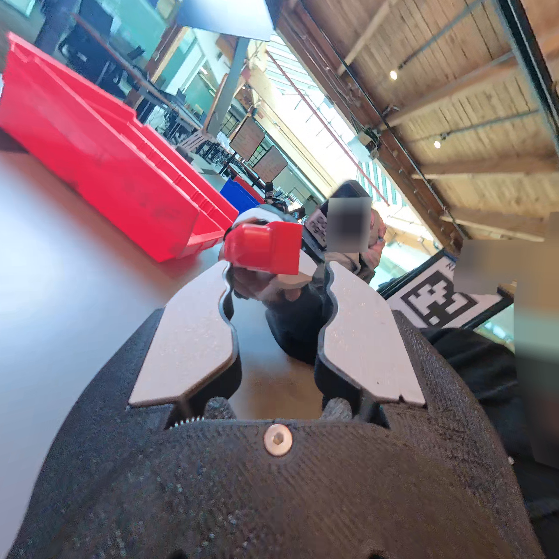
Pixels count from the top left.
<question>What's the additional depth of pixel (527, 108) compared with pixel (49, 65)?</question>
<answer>227.7 cm</answer>
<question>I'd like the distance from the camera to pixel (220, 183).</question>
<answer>137.1 cm</answer>
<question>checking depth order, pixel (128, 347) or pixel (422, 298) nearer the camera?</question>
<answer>Pixel (128, 347)</answer>
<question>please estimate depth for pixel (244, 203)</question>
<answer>87.3 cm</answer>
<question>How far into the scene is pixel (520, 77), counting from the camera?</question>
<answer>240.0 cm</answer>
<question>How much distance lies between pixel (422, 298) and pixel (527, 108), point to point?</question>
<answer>347.9 cm</answer>
